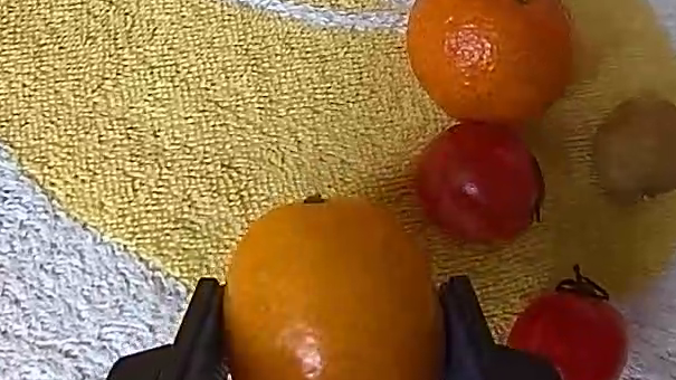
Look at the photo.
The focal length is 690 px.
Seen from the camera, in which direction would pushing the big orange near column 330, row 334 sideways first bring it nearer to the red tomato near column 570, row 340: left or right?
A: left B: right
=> B
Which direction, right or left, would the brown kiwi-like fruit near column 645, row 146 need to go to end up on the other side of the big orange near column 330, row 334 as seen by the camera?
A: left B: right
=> A
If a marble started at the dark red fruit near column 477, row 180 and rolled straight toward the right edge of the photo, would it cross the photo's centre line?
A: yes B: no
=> B
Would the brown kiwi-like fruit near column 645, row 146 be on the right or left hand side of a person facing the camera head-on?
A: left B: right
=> A
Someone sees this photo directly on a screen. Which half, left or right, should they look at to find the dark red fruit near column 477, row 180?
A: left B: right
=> B
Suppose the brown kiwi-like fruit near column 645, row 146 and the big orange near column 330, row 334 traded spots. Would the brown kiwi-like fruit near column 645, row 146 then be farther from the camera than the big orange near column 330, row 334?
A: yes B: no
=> B
